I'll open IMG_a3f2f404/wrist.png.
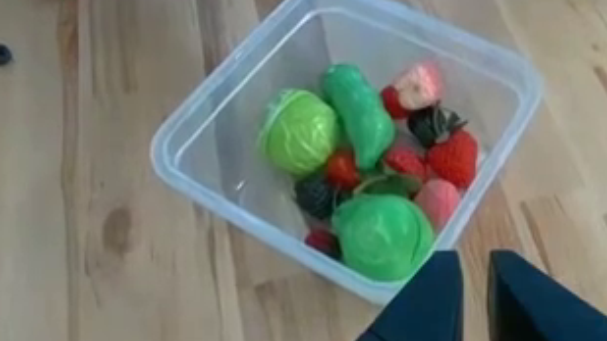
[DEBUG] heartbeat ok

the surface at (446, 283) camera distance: 9 centimetres.
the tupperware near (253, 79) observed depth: 42 centimetres.
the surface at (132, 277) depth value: 40 centimetres.
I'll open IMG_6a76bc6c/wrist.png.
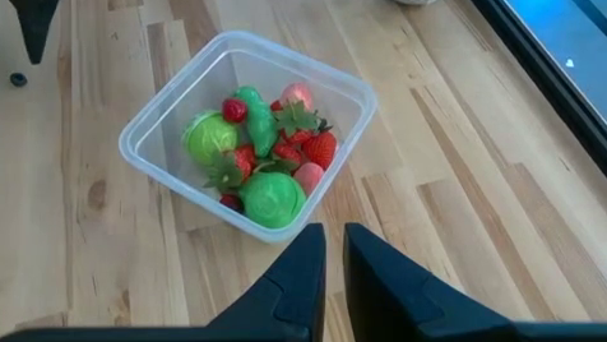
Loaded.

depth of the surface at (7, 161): 40 centimetres.
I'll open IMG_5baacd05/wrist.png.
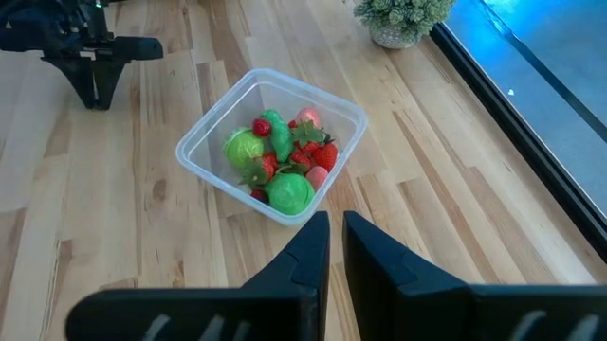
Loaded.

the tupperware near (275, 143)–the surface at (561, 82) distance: 212 centimetres.
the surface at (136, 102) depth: 47 centimetres.
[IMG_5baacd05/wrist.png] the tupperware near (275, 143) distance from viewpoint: 39 centimetres.
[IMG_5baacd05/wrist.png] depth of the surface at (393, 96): 49 centimetres.
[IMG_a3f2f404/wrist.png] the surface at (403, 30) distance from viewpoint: 42 centimetres.
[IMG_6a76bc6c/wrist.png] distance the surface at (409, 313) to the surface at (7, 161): 46 centimetres.
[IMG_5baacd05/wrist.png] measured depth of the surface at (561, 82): 178 centimetres.
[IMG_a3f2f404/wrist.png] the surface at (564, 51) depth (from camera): 46 centimetres.
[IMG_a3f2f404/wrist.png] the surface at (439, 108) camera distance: 41 centimetres.
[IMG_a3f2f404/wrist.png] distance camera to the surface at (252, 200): 41 centimetres.
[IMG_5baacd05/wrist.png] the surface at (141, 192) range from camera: 39 centimetres.
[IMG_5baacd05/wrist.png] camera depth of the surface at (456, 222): 38 centimetres.
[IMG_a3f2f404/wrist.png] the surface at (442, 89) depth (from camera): 41 centimetres.
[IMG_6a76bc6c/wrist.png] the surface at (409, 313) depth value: 6 centimetres.
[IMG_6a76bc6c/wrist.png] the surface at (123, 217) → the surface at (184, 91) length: 13 centimetres.
